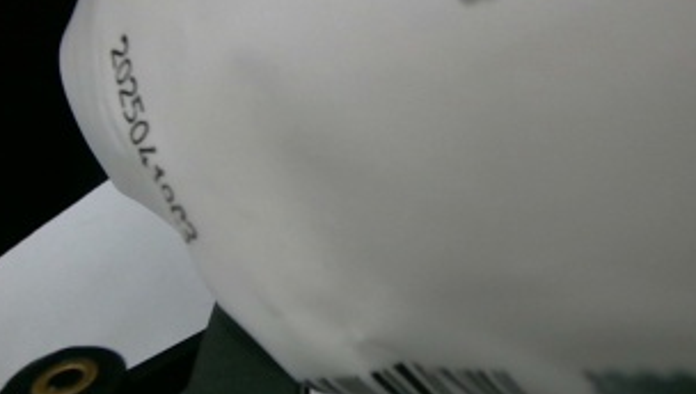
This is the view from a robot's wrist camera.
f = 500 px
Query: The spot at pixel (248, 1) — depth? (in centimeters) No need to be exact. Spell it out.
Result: six centimetres
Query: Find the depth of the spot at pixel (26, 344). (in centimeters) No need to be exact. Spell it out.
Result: twenty-seven centimetres
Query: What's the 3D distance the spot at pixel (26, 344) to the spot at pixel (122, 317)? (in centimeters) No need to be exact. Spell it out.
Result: six centimetres
